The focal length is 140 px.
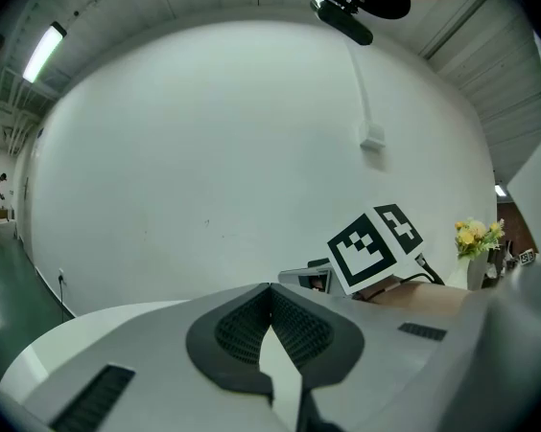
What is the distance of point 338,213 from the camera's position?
42.8 centimetres

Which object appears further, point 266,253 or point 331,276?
point 266,253

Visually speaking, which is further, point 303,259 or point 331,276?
point 303,259

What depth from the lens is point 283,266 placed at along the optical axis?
1.394 ft

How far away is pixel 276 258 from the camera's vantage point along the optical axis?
16.74 inches

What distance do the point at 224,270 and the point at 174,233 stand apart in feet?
0.686

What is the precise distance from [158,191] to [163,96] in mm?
439

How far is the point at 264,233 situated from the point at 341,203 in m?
0.260

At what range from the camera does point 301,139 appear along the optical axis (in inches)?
16.92

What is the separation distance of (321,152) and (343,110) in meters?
0.219

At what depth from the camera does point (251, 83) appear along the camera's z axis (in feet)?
1.415

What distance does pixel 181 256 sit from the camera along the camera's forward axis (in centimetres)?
42.5

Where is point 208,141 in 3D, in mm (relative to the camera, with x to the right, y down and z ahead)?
(-206, -249, 428)

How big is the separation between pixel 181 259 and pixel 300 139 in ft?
1.815

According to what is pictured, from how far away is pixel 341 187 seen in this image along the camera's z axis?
1.407 feet

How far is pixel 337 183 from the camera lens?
42.9 centimetres

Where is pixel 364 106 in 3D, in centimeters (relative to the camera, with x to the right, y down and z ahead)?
(37.6, -43.8, 43.5)

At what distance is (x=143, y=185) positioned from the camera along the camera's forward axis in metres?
0.425

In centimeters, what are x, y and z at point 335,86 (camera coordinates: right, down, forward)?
(26.2, -52.3, 43.5)

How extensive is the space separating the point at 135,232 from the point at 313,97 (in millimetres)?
831
